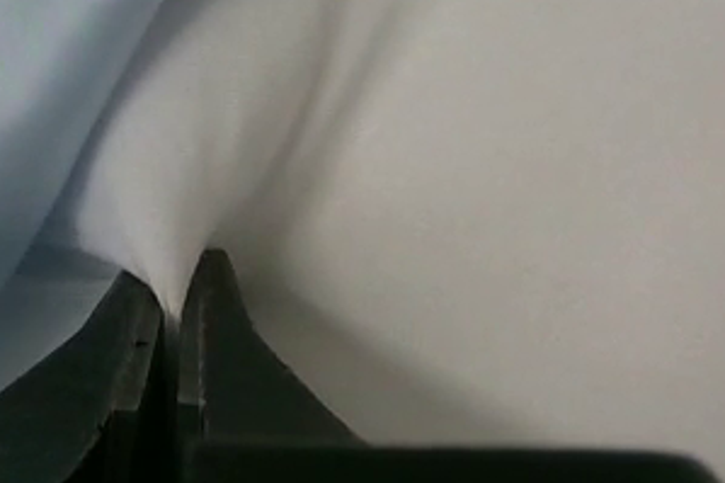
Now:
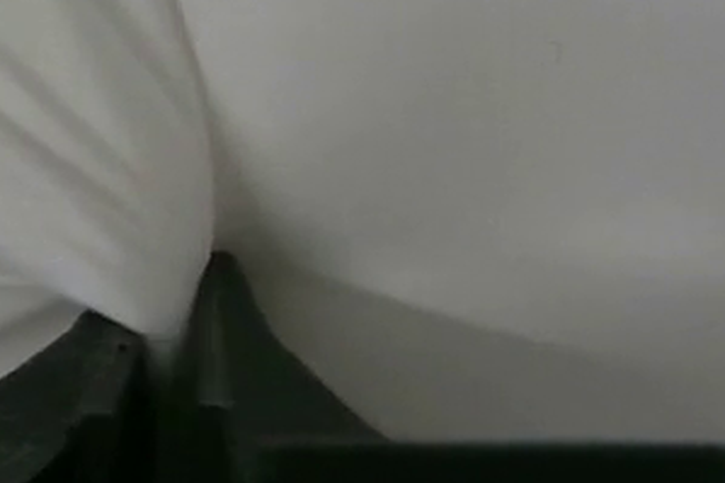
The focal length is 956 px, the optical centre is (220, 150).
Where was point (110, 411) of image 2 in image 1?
on the gripper
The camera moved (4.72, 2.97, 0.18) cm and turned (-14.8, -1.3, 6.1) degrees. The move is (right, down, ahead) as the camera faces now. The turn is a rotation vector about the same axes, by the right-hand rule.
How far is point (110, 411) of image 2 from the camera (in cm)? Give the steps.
Match in image 1: it moves with the camera, so can't triangulate
Depth by eye ≈ 8.6 cm
